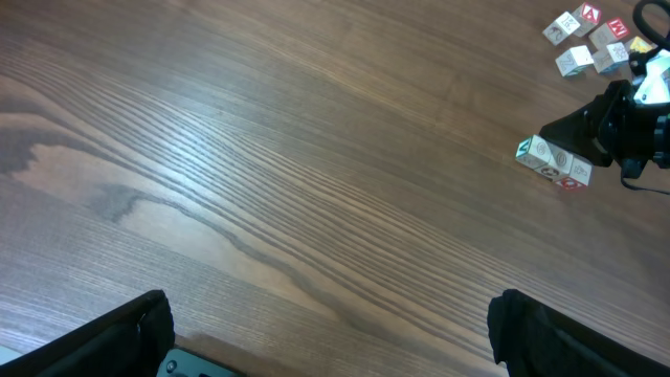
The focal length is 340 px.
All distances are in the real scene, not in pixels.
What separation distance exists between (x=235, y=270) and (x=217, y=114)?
0.190 meters

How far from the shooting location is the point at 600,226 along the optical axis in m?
0.458

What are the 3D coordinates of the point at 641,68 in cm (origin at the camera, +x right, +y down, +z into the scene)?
(33.4, -13.2, 36.8)

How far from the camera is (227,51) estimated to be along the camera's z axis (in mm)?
440

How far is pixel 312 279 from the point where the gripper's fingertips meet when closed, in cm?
29.9

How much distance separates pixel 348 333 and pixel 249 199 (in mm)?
188

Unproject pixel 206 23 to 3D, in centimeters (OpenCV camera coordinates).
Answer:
(-17.0, -21.9, 44.6)

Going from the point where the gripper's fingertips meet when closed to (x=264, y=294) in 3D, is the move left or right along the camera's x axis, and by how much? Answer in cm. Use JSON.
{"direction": "left", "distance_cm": 7.8}

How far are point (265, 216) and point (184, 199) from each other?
0.305 feet

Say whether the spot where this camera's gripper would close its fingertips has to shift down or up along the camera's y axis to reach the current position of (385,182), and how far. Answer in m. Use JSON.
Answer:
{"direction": "up", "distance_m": 0.042}

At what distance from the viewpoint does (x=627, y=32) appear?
1.681 ft

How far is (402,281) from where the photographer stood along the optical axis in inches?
15.76

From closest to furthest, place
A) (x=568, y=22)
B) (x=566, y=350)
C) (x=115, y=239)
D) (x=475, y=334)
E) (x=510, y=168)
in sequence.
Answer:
(x=566, y=350) → (x=115, y=239) → (x=475, y=334) → (x=510, y=168) → (x=568, y=22)

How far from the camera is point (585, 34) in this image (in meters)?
0.539

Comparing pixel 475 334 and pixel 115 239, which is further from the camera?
pixel 475 334

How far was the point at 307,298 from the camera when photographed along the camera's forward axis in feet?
1.245

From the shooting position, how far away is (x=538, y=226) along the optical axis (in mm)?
444

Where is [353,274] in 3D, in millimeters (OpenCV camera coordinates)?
(20, 99, 394)

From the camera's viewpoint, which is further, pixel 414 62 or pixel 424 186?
pixel 414 62

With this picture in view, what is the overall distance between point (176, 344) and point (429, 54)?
0.483m

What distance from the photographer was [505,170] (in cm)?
45.7

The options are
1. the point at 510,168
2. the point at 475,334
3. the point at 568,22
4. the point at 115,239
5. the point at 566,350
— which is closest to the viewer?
the point at 566,350

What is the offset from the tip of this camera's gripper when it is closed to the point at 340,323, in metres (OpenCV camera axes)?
(0.007, 0.116, 0.283)

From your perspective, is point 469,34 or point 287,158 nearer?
point 287,158

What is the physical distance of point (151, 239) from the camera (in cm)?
37.1

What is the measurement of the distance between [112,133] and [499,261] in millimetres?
493

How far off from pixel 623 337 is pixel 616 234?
0.132 m
